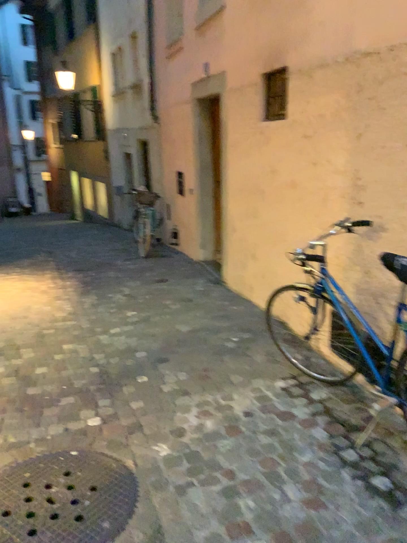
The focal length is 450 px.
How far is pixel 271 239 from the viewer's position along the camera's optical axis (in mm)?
3928

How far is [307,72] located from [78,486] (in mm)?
2851

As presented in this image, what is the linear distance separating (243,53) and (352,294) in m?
2.61

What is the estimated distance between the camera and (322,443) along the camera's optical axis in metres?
2.15

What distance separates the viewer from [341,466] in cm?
198

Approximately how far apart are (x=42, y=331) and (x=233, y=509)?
8.44 feet

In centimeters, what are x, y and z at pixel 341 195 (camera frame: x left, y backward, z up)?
(-87, -279, 44)

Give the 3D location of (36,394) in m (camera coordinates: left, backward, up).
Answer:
(1.02, -2.72, -0.79)

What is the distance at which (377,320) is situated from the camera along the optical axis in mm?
2518

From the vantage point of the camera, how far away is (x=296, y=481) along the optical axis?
1.90m

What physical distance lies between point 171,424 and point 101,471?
0.48m

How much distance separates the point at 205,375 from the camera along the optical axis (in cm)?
292

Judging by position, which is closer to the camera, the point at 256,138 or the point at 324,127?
the point at 324,127

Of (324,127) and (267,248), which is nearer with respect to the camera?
(324,127)

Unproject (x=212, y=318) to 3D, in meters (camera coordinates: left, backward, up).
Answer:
(-0.08, -4.00, -0.47)

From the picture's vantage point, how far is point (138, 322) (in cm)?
400

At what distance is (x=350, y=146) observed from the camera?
8.67 ft

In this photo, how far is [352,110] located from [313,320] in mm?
1255

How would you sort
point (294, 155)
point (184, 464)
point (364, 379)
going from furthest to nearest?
point (294, 155) > point (364, 379) > point (184, 464)

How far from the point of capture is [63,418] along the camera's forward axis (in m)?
2.46

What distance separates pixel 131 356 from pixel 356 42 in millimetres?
2488

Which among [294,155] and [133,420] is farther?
[294,155]

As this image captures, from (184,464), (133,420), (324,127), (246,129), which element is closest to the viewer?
(184,464)
